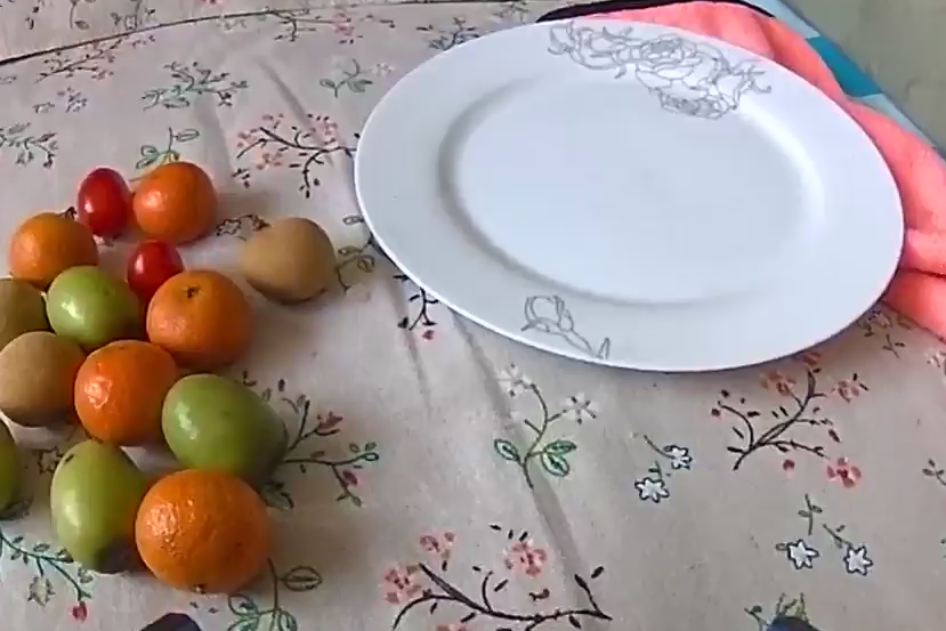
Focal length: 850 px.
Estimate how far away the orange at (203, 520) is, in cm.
20.2
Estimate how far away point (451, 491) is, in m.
0.230
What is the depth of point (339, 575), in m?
0.214
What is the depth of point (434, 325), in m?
0.265
